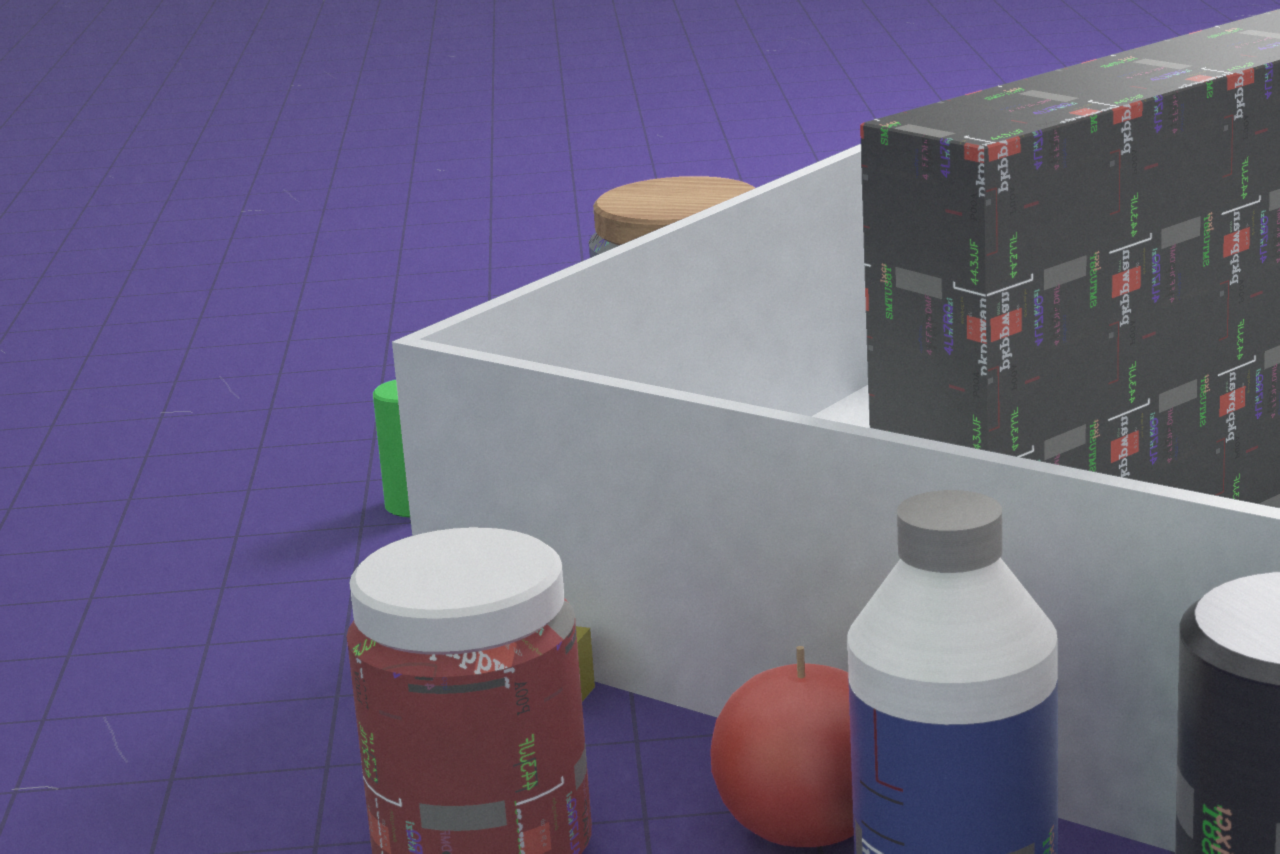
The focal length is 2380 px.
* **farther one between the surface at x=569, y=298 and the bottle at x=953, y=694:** the surface at x=569, y=298
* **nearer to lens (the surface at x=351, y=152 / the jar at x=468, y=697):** the jar at x=468, y=697
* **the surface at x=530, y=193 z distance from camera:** 1.6 meters
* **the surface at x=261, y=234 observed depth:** 1.5 meters
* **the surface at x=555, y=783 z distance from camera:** 0.7 meters
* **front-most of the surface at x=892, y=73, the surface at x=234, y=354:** the surface at x=234, y=354
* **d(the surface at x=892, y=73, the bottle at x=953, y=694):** 1.2 meters
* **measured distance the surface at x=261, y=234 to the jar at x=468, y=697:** 0.8 meters
